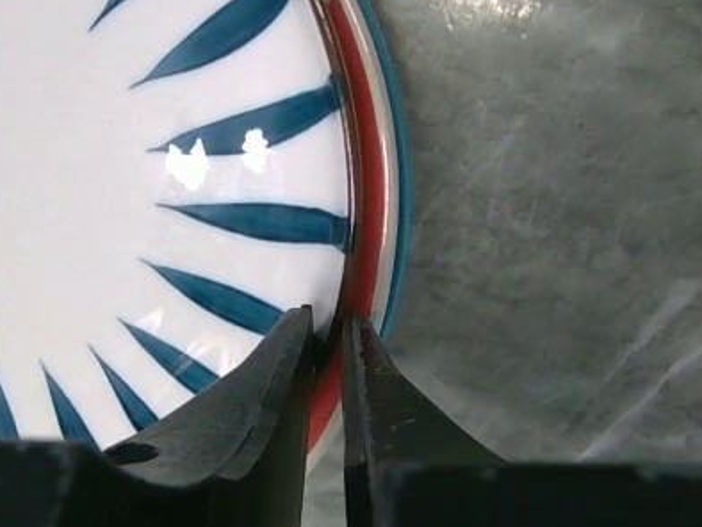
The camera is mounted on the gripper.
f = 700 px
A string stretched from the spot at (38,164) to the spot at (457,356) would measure 124mm.
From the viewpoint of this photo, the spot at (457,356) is 190mm away.
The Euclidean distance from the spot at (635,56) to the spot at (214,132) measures 100mm.
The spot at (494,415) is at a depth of 192mm.
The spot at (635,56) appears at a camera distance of 161mm.
